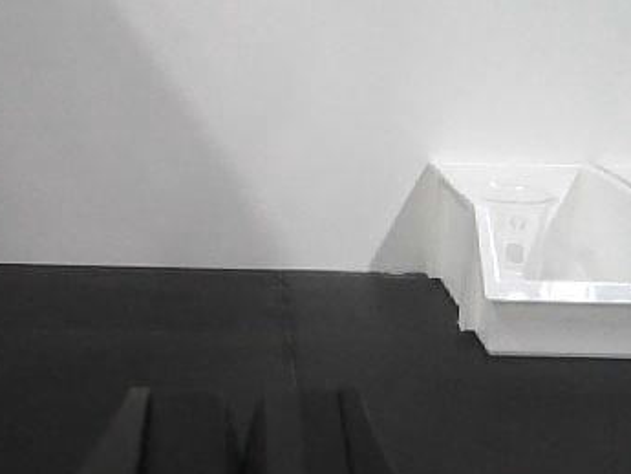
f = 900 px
the depth at the surface at <553, 183>? Tell me briefly.
=> It's about 87.9cm away.
Has the surface at <205, 366> got more than 100cm of space between it and the camera? Yes or no?
=> no
how about the surface at <245, 388>, is it farther than 26cm from the camera
Yes or no?
=> yes
How much distance lies between the surface at <205, 366> and the surface at <213, 41>, point to point? Tell me briefly.
=> They're about 32.5cm apart.
Tell me: the surface at <101, 423> or the surface at <540, 57>, which is nearer the camera? Tell me briefly.
=> Pretty sure it's the surface at <101, 423>.
What depth would a depth sensor at the camera report for the surface at <417, 196>? Tell me briefly.
=> Estimated at 88.5cm.
Camera distance of the surface at <213, 41>? Tell me briefly.
=> Roughly 82.7cm.
Between the surface at <540, 57> and the surface at <101, 423>, what's the distance? Tell me briefly.
=> Looks like 53.5cm.
